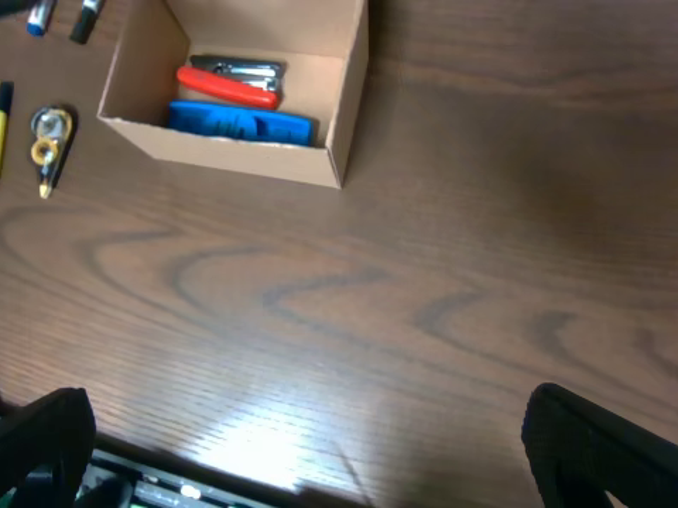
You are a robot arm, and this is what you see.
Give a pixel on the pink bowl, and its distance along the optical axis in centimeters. No pink bowl in view, so I can't say.
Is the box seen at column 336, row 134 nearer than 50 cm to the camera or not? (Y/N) Y
